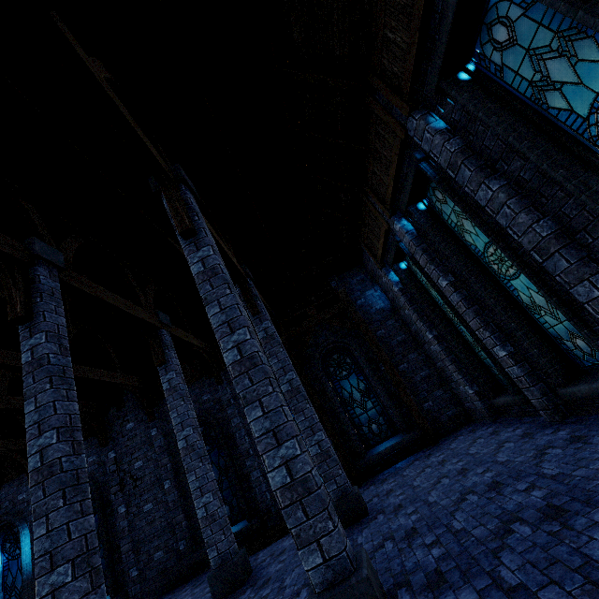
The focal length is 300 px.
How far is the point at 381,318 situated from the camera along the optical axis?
39.1ft

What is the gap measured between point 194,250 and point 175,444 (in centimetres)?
917

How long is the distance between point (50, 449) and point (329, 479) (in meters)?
5.40

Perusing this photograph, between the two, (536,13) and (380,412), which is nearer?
(536,13)

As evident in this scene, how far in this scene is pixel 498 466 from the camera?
532 centimetres

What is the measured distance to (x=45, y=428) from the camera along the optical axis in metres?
4.25

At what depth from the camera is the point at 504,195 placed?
444 cm

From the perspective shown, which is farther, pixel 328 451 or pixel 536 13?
pixel 328 451

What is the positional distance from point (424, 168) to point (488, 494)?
19.1 feet

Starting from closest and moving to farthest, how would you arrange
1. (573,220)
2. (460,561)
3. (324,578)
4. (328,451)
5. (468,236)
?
(324,578), (460,561), (573,220), (468,236), (328,451)

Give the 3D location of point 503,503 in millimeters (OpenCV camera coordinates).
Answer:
(2756, 2756, 4055)

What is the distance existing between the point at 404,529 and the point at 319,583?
247 centimetres

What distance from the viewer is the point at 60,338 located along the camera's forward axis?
5.12 meters

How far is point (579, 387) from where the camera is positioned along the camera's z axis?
5.04 meters

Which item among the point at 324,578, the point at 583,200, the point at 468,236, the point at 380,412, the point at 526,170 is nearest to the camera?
the point at 324,578

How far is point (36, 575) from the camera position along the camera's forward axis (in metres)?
3.58

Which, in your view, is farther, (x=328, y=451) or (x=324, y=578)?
(x=328, y=451)

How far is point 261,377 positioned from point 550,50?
524cm

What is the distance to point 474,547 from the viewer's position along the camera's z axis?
345 cm

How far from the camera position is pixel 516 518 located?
11.7 ft

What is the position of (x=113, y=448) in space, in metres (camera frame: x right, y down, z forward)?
(-7.24, 5.82, 11.67)

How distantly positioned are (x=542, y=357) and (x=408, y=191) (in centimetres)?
433

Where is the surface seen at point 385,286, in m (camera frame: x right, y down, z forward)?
(3.35, -0.49, 11.73)
